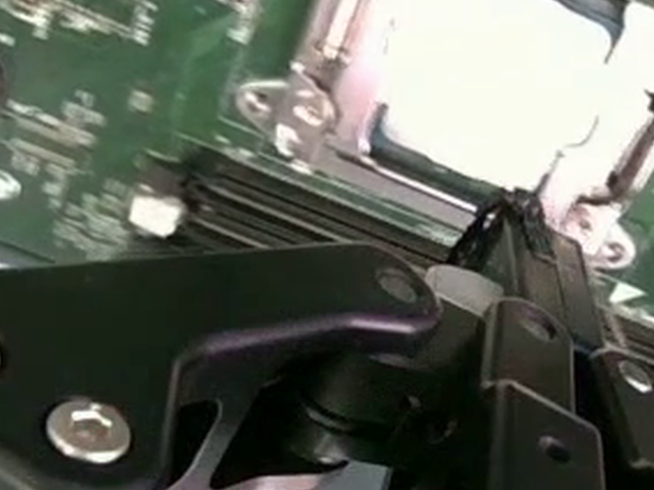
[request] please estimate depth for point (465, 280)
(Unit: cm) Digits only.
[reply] 13.5
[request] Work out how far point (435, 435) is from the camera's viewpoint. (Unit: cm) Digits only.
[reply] 10.9
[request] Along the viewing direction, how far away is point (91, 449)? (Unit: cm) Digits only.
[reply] 7.4
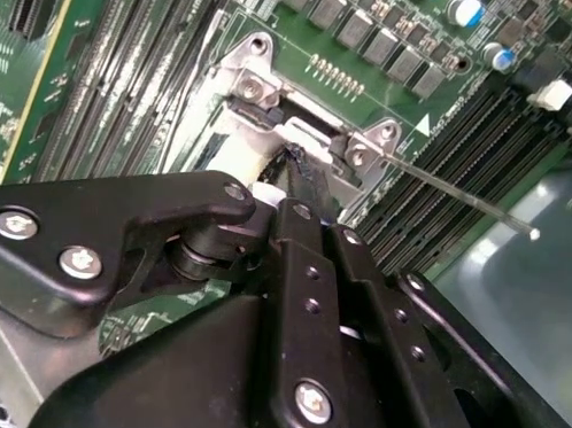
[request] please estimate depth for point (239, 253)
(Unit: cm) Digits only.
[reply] 11.6
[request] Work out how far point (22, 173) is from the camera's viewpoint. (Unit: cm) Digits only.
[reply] 15.7
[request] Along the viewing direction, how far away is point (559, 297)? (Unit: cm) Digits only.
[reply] 15.8
